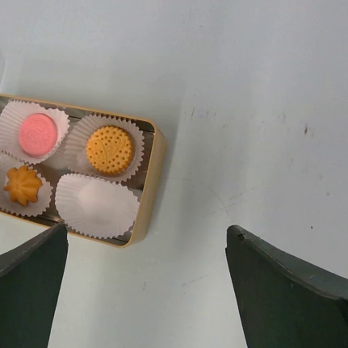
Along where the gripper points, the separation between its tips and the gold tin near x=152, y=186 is 0.115 meters.
